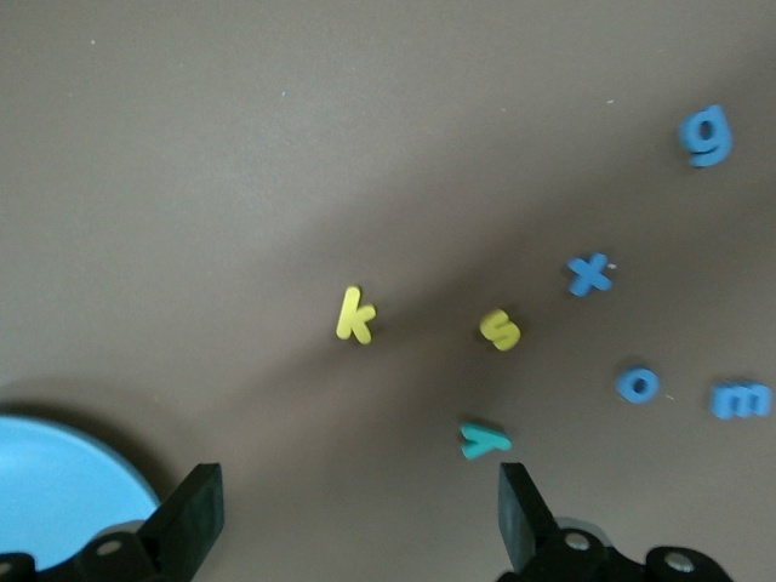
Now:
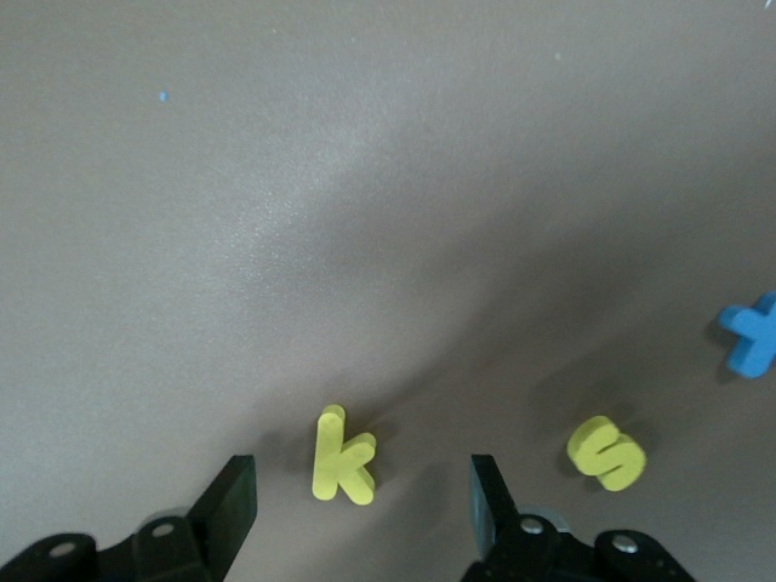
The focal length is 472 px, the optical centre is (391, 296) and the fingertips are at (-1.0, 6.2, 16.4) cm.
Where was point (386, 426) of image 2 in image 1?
[383, 302]
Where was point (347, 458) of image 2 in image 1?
[359, 315]
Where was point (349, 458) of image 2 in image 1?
[360, 315]
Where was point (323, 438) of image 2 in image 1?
[347, 301]
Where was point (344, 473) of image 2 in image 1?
[356, 324]
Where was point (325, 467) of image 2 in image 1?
[346, 318]
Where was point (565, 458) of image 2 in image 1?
[478, 331]
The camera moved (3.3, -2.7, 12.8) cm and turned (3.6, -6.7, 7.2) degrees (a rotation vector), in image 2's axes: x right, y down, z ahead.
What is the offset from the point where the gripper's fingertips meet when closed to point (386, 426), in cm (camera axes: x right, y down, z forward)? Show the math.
In image 1: (383, 302)
Lens distortion: small
Corrected for the turn = (383, 302) rotated by (-3.6, 6.7, -7.2) degrees = (441, 329)
Disparity in y = 329 - 426 = -97 px
Pixels from centre = 329 - 296 = 33 px
Depth = (focal length · move down - pixels from centre · move ahead) / disparity = (472 · (-2.7) - 33 · 12.8) / (-97) = (-1274.4 - 422.4) / (-97) = -1696.8 / (-97) = 17.5 cm
Right of the camera = (x - centre x) · depth / focal length = (386 - 391) · 17.5 / 472 = -0.2 cm
Down from the camera = (y - centre y) · depth / focal length = (426 - 296) · 17.5 / 472 = 4.8 cm
Offset = (right, down, depth) - fingertips = (-0.2, 4.8, 17.5) - (-1.0, 6.2, 16.4) = (0.8, -1.4, 1.1) cm
Between the fingers? maybe
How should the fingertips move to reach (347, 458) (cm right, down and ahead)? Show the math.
In image 1: (359, 315)
Lens distortion: small
Corrected for the turn = (359, 315) rotated by (-3.6, 6.7, -7.2) degrees = (419, 345)
Disparity in y = 345 - 458 = -113 px
Pixels from centre = 345 - 296 = 49 px
Depth = (focal length · move down - pixels from centre · move ahead) / disparity = (472 · (-2.7) - 49 · 12.8) / (-113) = (-1274.4 - 627.2) / (-113) = -1901.6 / (-113) = 16.8 cm
Right of the camera = (x - centre x) · depth / focal length = (347 - 391) · 16.8 / 472 = -1.6 cm
Down from the camera = (y - centre y) · depth / focal length = (458 - 296) · 16.8 / 472 = 5.8 cm
Offset = (right, down, depth) - fingertips = (-1.6, 5.8, 16.8) - (-1.0, 6.2, 16.4) = (-0.6, -0.4, 0.4) cm
Between the fingers? yes
